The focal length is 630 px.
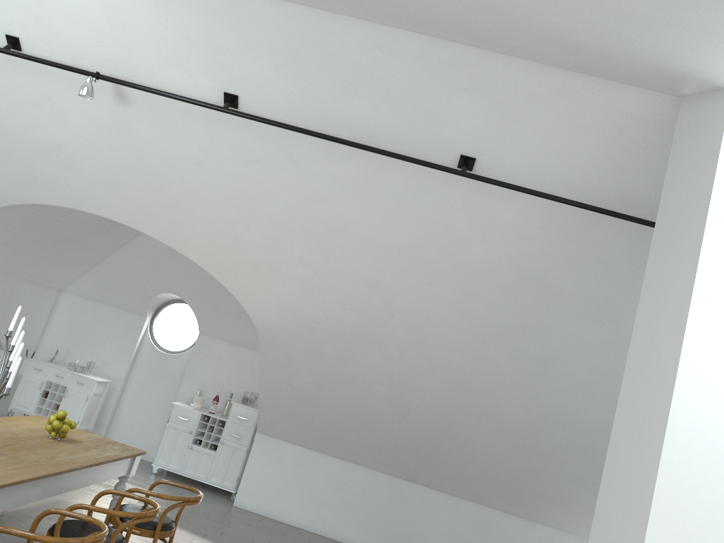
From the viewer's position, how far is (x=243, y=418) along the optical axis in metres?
8.13

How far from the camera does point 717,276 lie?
3033 millimetres

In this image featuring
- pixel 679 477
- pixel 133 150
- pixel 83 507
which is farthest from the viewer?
pixel 133 150

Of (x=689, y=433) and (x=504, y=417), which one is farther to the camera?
(x=504, y=417)

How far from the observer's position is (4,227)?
23.0 feet

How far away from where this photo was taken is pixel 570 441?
642cm

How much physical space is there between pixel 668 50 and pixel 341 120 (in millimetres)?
2479

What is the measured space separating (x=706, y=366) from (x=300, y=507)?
5906 mm

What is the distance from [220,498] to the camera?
787 cm

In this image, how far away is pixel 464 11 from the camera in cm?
313

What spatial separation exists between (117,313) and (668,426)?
7.92 m

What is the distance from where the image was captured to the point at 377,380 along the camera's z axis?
6.62 metres

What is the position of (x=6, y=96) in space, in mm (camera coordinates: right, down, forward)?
(-3114, -1369, 5493)

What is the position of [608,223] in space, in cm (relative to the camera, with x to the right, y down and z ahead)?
(185, -22, 471)

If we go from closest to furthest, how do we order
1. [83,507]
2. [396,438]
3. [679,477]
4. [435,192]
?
1. [679,477]
2. [83,507]
3. [435,192]
4. [396,438]

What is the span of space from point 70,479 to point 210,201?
2.54 m

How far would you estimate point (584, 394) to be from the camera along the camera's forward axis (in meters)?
5.94

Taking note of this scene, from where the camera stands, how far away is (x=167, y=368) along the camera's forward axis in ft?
29.5

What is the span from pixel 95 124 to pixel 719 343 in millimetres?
4937

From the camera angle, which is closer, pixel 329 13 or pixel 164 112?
pixel 329 13

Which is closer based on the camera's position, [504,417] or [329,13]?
[329,13]

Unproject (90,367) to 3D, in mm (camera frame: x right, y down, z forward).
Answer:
(-20522, 8674, 47434)

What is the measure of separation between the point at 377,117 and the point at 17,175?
12.3ft
